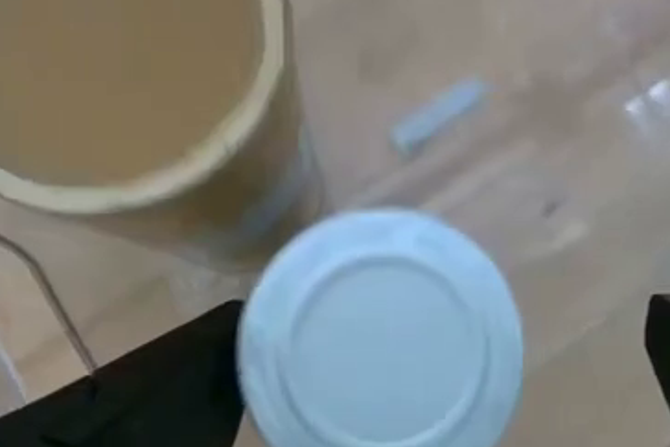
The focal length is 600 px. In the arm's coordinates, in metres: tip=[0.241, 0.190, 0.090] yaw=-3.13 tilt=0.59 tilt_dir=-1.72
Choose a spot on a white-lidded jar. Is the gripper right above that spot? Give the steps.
White-lidded jar: pixel (378, 348)
Going straight down, the gripper lands at: (446, 315)
Error right in the picture ~ -0.015 m
Error up in the picture ~ -0.007 m
Picture right, in the arm's axes = (cos(yaw), sin(yaw)) = (cos(-3.13), sin(-3.13)) = (-1.000, -0.012)
Picture up, in the arm's axes = (-sin(yaw), cos(yaw)) = (0.012, -1.000)
Move = error right * picture right + error up * picture up = -0.015 * (-1.000, -0.012) + (-0.007) * (0.012, -1.000) = (0.015, 0.007) m
Goal = tip + move = (0.241, 0.190) + (0.015, 0.007) = (0.256, 0.197) m
Distance to move = sqrt(0.015**2 + 0.007**2) = 0.017 m
Lined up (within 0.02 m)? 0.017 < 0.02, so yes
